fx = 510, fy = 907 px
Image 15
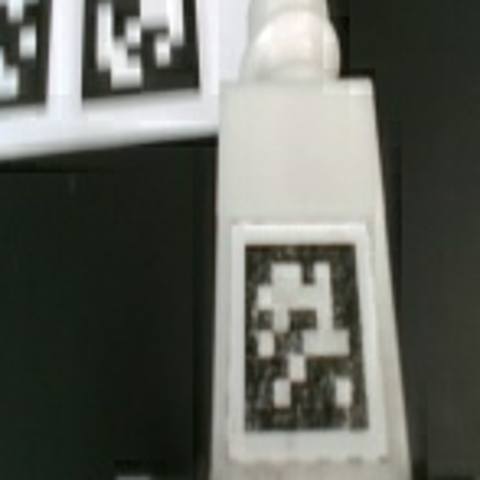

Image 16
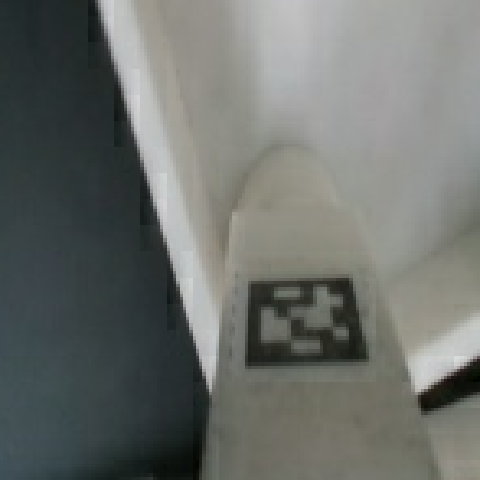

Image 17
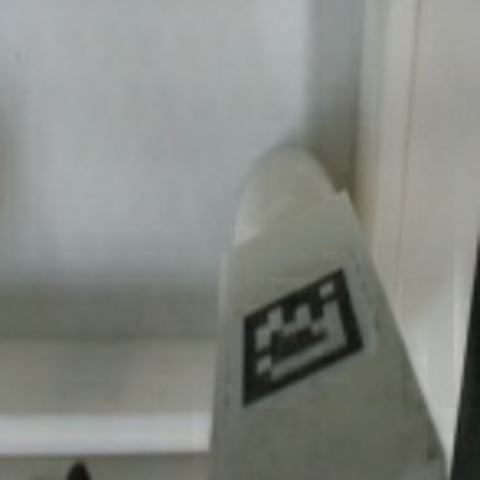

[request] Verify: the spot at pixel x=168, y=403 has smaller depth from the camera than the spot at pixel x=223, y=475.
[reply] No.
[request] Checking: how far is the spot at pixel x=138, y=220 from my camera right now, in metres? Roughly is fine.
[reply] Approx. 0.16 m.
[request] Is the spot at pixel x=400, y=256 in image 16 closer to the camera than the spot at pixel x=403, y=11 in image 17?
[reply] No.
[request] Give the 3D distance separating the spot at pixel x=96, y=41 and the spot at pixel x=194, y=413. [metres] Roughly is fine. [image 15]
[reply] Approx. 0.10 m.
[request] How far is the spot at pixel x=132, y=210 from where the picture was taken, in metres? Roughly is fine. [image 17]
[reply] Approx. 0.16 m.
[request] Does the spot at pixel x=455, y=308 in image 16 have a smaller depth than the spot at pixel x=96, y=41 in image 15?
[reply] Yes.
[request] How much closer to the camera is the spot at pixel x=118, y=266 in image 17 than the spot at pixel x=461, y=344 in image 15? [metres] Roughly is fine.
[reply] 0.03 m.
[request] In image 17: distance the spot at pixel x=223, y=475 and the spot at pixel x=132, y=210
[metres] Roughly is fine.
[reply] Approx. 0.09 m.
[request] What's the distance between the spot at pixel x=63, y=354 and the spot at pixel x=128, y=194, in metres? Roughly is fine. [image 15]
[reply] Approx. 0.04 m.
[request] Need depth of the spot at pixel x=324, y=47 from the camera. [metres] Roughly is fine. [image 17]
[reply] Approx. 0.15 m.
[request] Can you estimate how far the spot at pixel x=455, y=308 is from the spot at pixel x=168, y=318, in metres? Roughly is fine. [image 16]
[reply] Approx. 0.09 m.
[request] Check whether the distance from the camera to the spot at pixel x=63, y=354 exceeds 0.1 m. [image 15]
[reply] Yes.
